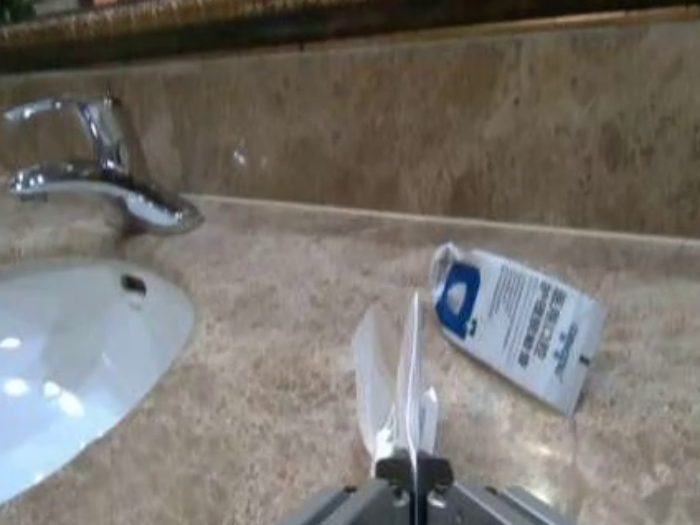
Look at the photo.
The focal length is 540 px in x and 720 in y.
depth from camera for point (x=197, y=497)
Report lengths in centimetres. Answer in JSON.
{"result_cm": 29.4}
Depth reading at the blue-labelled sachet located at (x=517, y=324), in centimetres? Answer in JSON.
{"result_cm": 31.5}
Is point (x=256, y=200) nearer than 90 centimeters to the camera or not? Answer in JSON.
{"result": true}
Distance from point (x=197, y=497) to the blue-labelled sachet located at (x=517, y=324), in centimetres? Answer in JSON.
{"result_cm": 19.7}
